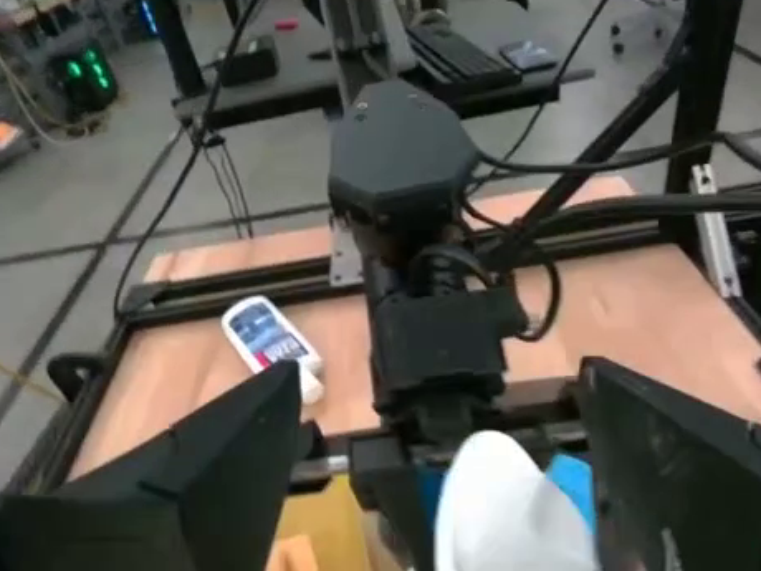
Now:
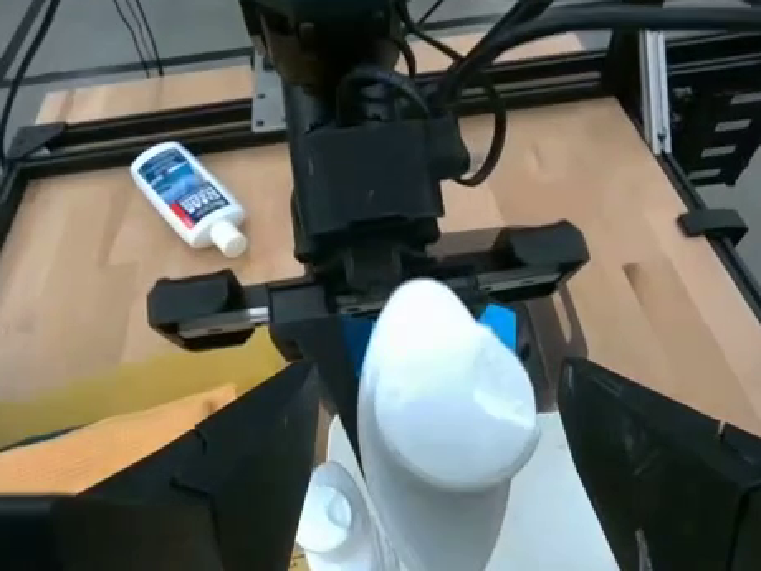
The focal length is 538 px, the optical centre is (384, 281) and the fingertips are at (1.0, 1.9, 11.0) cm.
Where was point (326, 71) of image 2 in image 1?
[399, 250]
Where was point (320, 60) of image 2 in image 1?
[394, 240]
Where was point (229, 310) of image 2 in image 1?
[310, 458]
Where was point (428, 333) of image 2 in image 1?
[497, 481]
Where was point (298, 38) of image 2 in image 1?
[376, 226]
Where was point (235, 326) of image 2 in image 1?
[315, 474]
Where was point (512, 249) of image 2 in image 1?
[574, 401]
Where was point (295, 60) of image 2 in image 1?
[373, 241]
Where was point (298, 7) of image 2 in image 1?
[377, 204]
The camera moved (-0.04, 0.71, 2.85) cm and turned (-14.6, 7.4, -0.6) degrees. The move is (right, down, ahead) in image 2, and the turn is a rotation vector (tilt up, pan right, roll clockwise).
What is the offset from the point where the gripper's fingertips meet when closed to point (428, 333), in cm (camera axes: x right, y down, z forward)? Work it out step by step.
Same point in image 1: (497, 481)
Lens distortion: too large to triangulate
Estimated depth ≈ 8.7 cm
Right of the camera = (x − centre x) × depth ÷ focal length = (428 − 384) × 8.7 ÷ 538 = 0.7 cm
Down from the camera = (y − centre y) × depth ÷ focal length = (333 − 281) × 8.7 ÷ 538 = 0.8 cm
From the fingertips = (right, down, depth) − fingertips = (0.7, 0.8, 8.7) − (1.0, 1.9, 11.0) = (-0.3, -1.1, -2.3) cm
Is that point where the fingertips would close? maybe
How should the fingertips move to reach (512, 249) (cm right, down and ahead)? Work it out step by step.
Same point in image 1: (574, 401)
Lens distortion: small, but there's too little parallax to triangulate reliably
Estimated depth ≈ 23.2 cm
Right of the camera = (x − centre x) × depth ÷ focal length = (512 − 384) × 23.2 ÷ 538 = 5.5 cm
Down from the camera = (y − centre y) × depth ÷ focal length = (249 − 281) × 23.2 ÷ 538 = -1.4 cm
From the fingertips = (right, down, depth) − fingertips = (5.5, -1.4, 23.2) − (1.0, 1.9, 11.0) = (4.5, -3.3, 12.2) cm
Is that point where the fingertips would close? no
